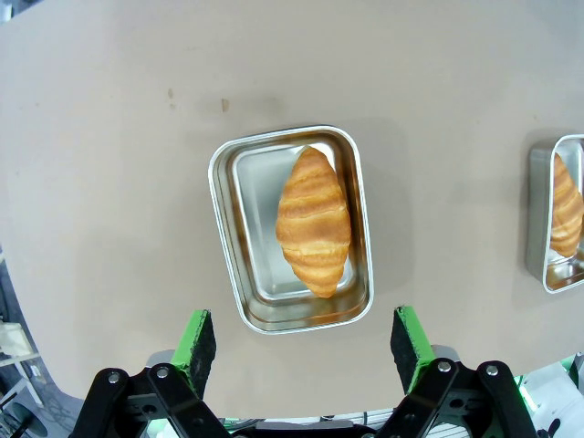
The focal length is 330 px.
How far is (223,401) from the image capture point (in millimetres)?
406

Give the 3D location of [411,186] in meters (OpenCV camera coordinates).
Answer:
(0.123, -0.038, 0.324)

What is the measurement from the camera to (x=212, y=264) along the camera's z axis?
350 millimetres

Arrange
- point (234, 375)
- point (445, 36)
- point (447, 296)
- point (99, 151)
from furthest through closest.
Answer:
point (234, 375), point (447, 296), point (99, 151), point (445, 36)

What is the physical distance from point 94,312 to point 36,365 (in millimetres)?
2065

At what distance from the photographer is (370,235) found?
13.36 inches

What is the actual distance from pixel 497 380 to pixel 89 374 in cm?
53.1

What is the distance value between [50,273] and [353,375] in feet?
1.394

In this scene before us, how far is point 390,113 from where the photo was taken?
0.999ft

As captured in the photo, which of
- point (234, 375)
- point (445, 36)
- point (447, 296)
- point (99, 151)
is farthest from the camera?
point (234, 375)

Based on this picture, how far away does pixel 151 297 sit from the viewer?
0.363 meters

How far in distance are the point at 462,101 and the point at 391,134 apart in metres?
0.089

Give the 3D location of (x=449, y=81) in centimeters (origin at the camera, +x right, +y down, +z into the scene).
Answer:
(16.2, -14.6, 29.3)

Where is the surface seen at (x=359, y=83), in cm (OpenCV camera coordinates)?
(6.6, -13.6, 29.7)

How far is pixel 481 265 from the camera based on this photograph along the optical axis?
13.66 inches

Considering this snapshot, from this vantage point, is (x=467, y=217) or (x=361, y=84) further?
(x=467, y=217)

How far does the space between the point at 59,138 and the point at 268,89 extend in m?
0.252

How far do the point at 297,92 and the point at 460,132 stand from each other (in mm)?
174

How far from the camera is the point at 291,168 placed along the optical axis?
1.051ft

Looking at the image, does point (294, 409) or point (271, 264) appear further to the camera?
point (294, 409)

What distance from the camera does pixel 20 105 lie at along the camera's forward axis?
30.0 cm

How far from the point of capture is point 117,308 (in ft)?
1.212

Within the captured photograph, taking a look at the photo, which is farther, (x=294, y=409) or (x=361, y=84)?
(x=294, y=409)
